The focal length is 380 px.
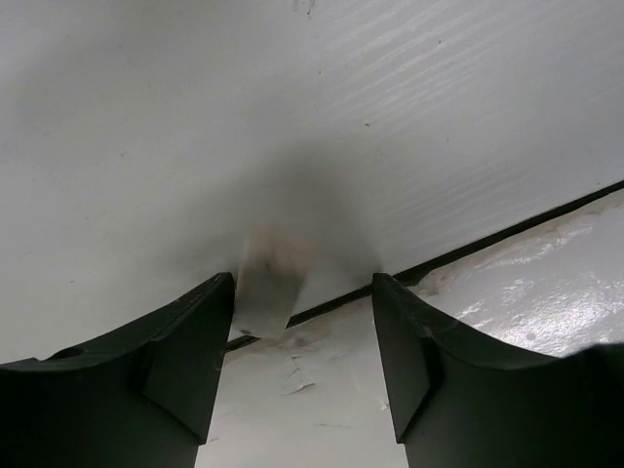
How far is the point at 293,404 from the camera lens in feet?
0.569

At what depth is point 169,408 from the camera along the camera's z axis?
8.5 cm

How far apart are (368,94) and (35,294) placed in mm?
154

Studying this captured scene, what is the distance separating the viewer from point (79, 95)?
125mm

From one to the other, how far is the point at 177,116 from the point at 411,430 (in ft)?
0.381

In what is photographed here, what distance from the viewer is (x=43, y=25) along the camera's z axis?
0.117 meters

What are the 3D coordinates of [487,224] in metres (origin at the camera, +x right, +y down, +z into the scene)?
(0.063, -0.005, 0.137)

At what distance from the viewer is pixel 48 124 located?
12.9 centimetres

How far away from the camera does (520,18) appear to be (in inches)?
4.37

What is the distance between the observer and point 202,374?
0.357 ft

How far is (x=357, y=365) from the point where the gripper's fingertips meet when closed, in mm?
46

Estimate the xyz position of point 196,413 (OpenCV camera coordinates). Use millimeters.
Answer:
(-33, 48, 104)

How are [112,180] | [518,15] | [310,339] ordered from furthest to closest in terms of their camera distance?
[310,339] > [112,180] > [518,15]

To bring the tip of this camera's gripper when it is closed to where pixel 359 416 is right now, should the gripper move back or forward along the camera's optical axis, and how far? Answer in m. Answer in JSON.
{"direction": "forward", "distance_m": 0.025}

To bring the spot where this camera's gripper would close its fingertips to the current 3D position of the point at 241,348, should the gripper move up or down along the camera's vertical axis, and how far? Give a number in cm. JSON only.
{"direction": "down", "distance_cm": 3.1}

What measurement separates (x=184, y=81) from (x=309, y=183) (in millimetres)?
52

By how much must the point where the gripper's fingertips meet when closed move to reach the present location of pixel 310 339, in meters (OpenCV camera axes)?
(0.004, 0.026, 0.010)

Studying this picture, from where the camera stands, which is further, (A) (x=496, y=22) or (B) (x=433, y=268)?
(B) (x=433, y=268)

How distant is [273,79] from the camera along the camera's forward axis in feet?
0.396

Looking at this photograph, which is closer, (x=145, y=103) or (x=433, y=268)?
(x=145, y=103)

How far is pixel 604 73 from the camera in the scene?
0.116 metres

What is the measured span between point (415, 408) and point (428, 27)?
0.346ft

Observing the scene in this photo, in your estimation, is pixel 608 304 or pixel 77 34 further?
pixel 608 304

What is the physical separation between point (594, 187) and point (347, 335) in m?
0.105

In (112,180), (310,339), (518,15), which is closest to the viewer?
(518,15)

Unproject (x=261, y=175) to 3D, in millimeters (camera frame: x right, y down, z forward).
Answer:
(-18, -23, 133)

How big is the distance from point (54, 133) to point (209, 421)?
4.32 inches
